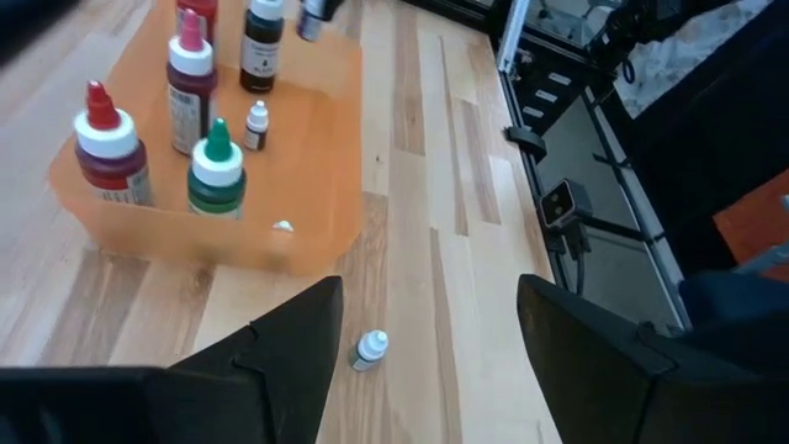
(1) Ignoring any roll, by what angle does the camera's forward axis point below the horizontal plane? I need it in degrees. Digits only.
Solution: 48
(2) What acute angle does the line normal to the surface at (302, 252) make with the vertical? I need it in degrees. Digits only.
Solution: 85
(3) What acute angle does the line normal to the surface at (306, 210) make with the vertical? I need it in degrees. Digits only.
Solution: 1
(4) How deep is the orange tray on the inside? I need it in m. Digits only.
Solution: 0.064
